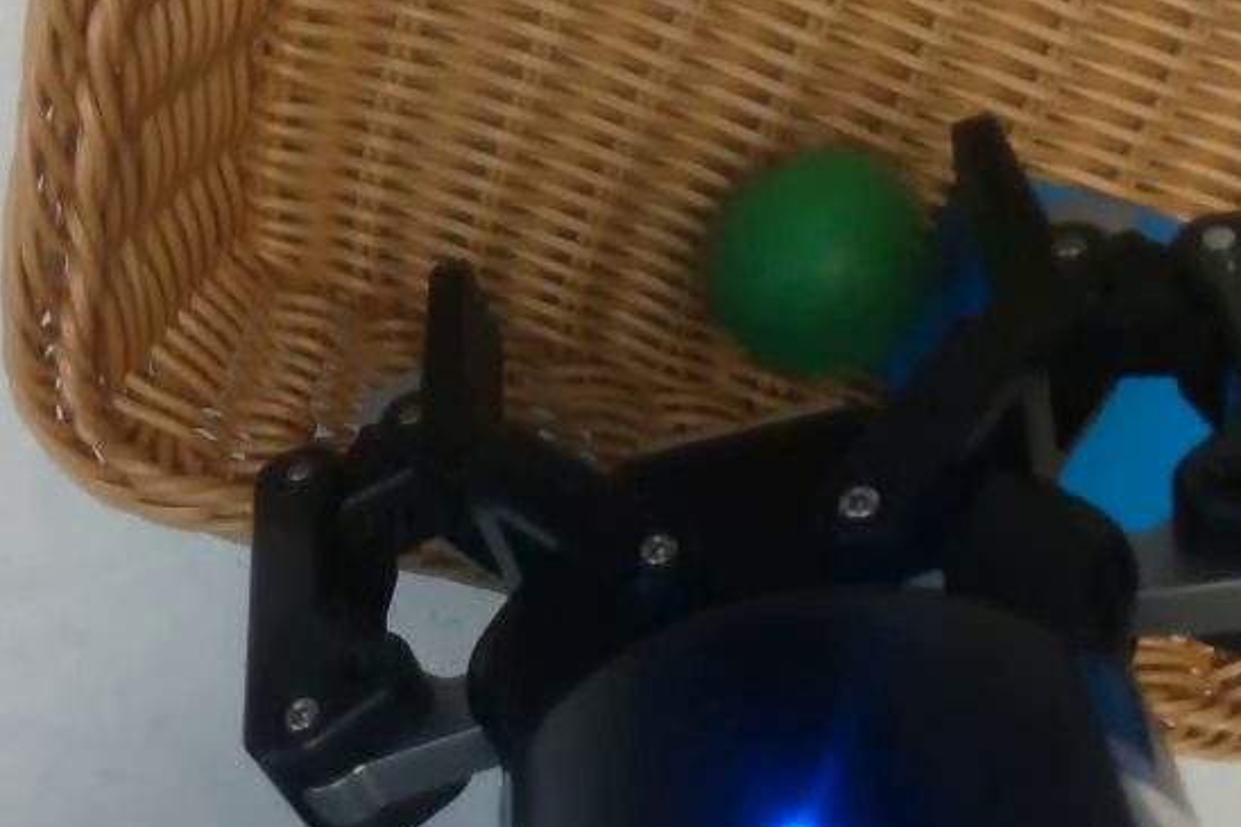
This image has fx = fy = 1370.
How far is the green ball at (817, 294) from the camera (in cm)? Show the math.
Real span ≈ 4.5 cm
Edge pixels: (817, 150), (817, 374)
Span in the image = 374 − 150 = 224 px
Distance = focal length × real span / span in the image = 1370 × 4.5 / 224 = 27.5 cm
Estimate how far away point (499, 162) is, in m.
0.285
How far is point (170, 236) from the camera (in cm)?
26.0
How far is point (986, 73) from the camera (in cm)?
27.6
